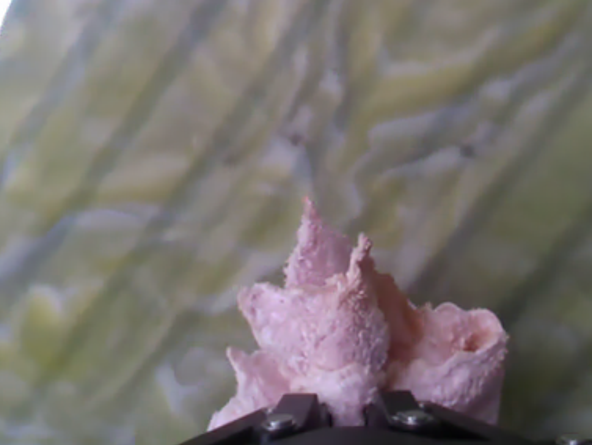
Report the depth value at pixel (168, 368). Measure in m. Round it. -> 0.36
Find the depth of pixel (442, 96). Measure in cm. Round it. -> 32
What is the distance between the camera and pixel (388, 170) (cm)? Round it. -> 33
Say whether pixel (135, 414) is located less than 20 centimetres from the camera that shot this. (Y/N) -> N
